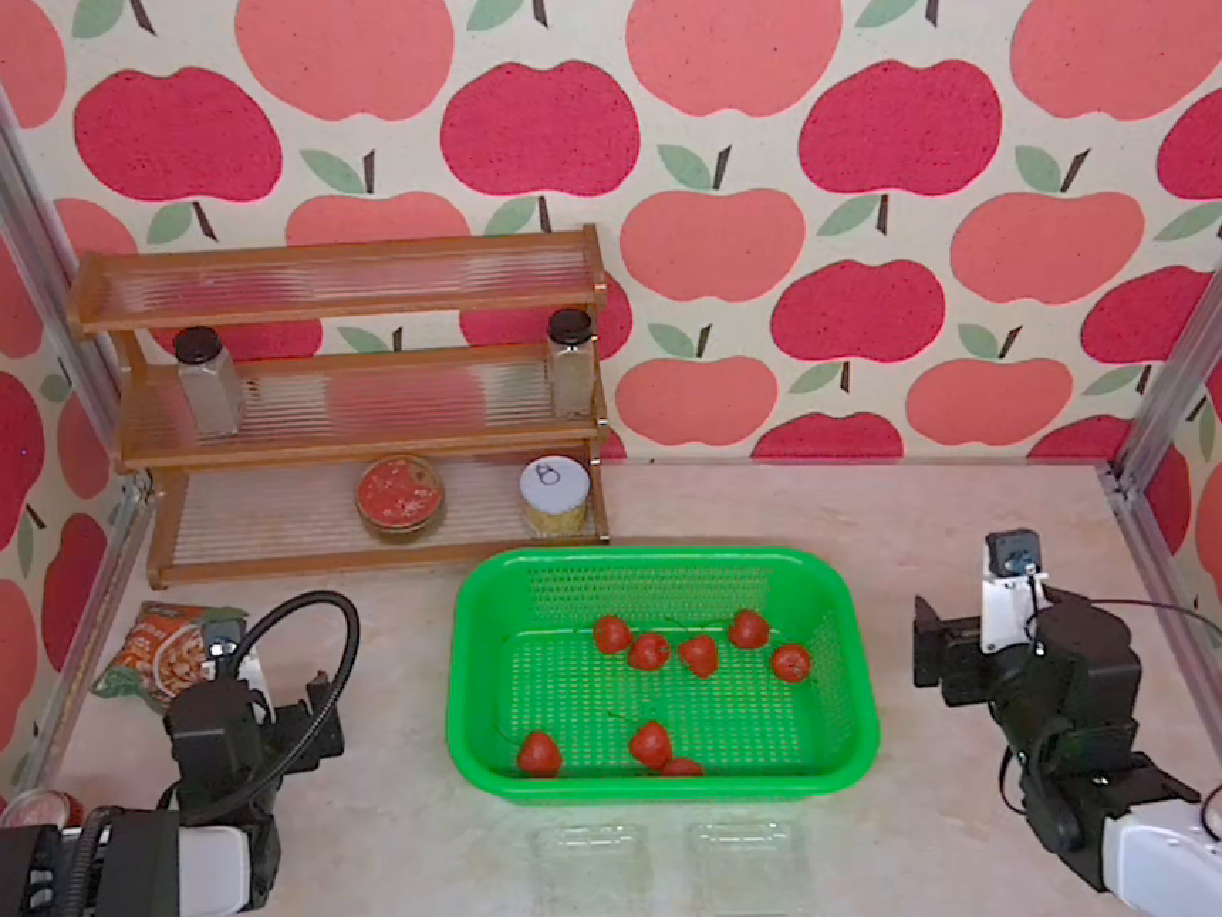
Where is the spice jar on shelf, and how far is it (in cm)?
(571, 347), 100.2 cm
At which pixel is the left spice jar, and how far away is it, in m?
(202, 356), 0.983 m
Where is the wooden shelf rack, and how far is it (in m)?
(289, 408), 1.168 m
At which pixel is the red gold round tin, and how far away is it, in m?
(399, 498), 1.138 m
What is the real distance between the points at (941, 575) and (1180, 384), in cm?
34.5
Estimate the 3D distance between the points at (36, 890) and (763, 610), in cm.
71.3
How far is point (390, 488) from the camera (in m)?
1.15
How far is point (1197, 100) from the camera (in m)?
0.94
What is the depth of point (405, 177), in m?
1.00
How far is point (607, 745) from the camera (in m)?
1.00
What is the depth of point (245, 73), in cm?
92.4
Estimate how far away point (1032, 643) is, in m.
0.70
